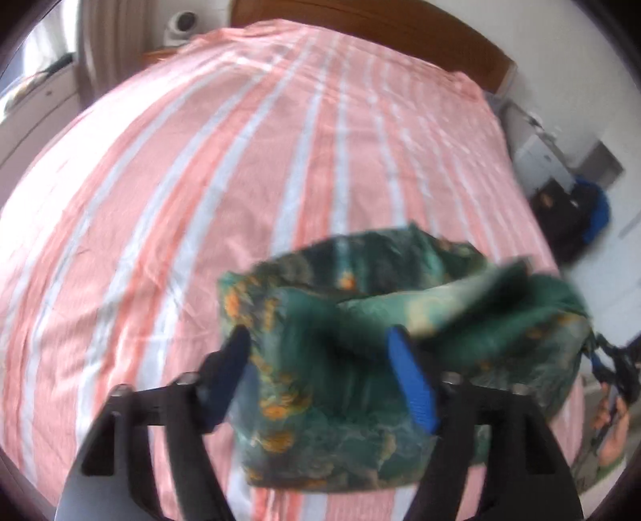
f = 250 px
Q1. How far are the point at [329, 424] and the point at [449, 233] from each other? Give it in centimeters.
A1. ~41.8 cm

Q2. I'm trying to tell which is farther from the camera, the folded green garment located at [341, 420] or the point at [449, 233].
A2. the point at [449, 233]

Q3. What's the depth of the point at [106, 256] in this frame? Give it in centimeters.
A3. ~22.7 cm

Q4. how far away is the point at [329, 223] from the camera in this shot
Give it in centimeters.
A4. ~35.4 cm

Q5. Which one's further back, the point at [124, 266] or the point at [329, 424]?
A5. the point at [124, 266]

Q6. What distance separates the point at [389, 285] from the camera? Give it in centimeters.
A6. ~29.2 cm

